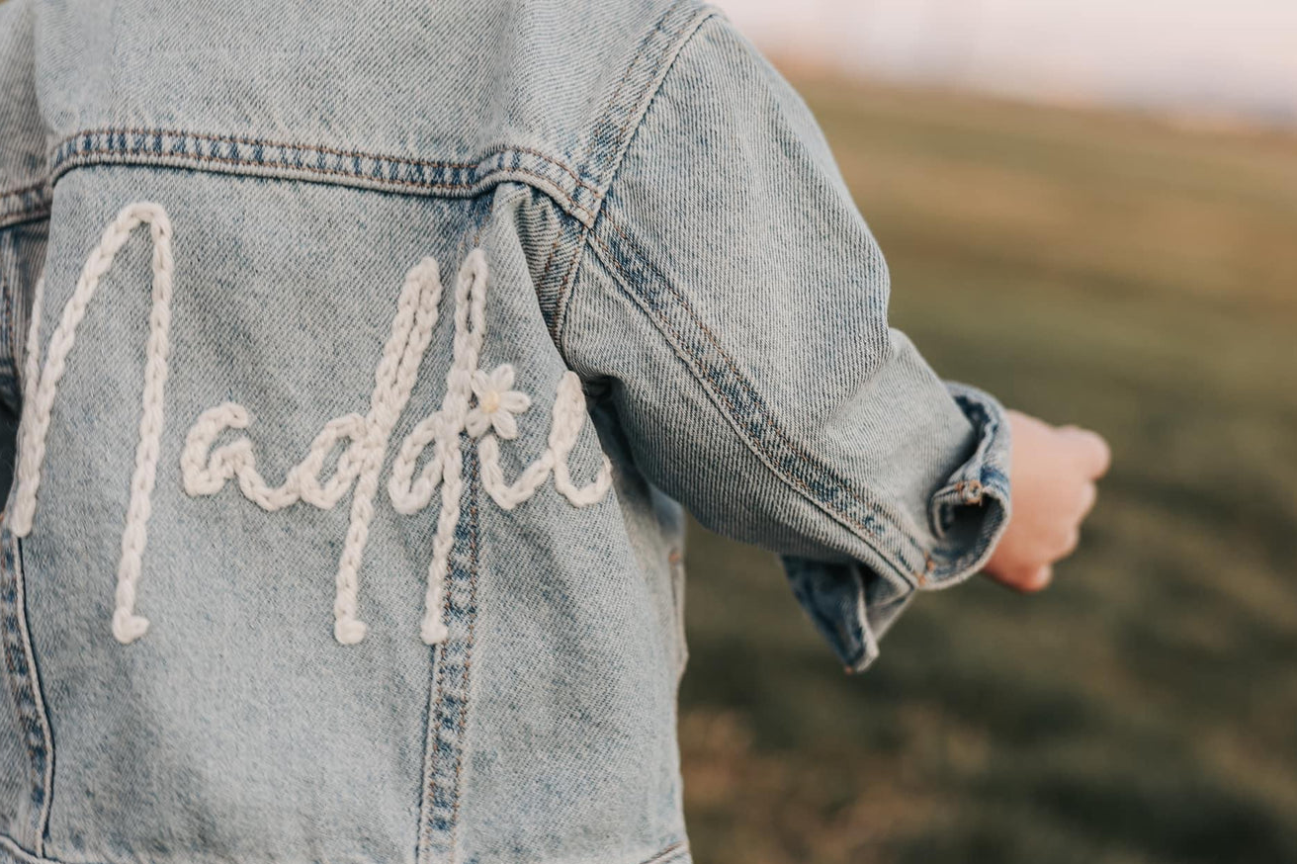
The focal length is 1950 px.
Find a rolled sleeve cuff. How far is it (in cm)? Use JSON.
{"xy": [949, 552], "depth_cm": 78.1}
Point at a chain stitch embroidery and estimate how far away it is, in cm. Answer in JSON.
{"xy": [362, 435], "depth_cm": 69.1}
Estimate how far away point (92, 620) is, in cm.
68.4
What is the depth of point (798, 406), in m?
0.703
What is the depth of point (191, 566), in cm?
68.4
